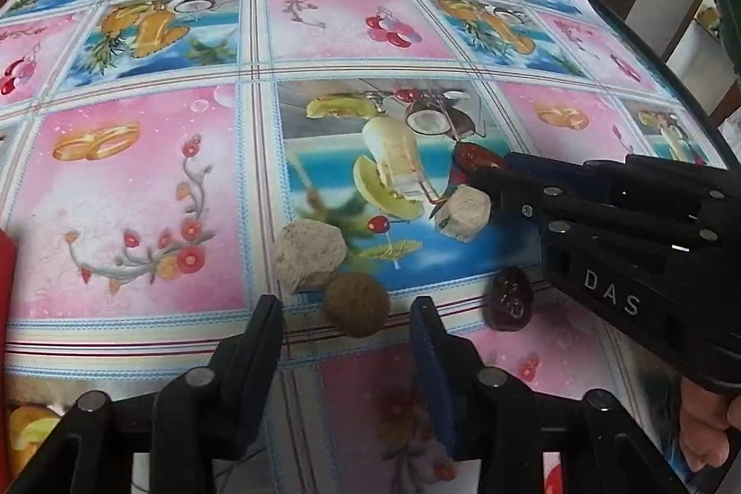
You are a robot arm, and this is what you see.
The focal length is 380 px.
A point further along the ray from the dark red date past the beige hexagonal block at <307, 254> lies on which side of the beige hexagonal block at <307, 254>, right or left?
A: left
B: right
A: left
Because of the fruit-print cloth at <136, 190>, which side of the frame is the risky lane, right or left?
A: left
B: right
A: left
If a detector's box slid from the round brown fruit at <356, 303> onto the dark red date by mistake, did it slide right or left?
A: left
B: right
B: right
Mirror this picture across its vertical midline: is the fruit-print cloth at <136, 190> now left or right of centre?
A: right
B: left
A: right
